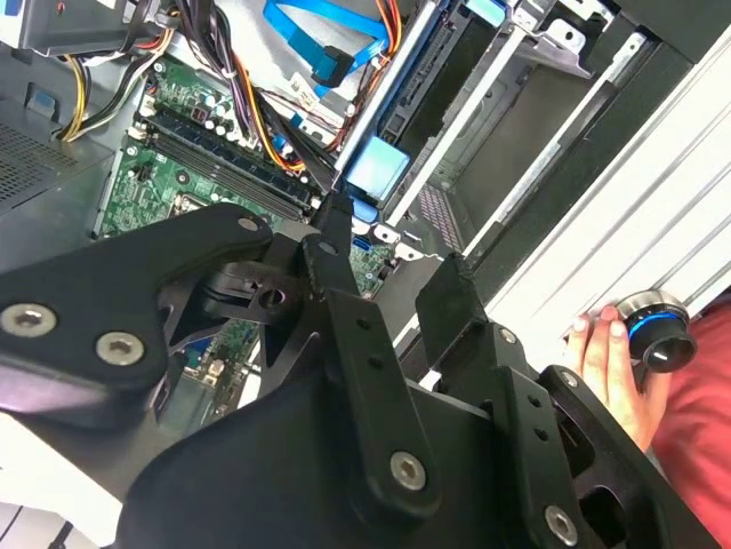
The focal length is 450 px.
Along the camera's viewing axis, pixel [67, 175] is 0.325 m out.
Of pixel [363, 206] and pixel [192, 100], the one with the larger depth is pixel [192, 100].
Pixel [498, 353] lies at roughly 0.116 m from the camera.
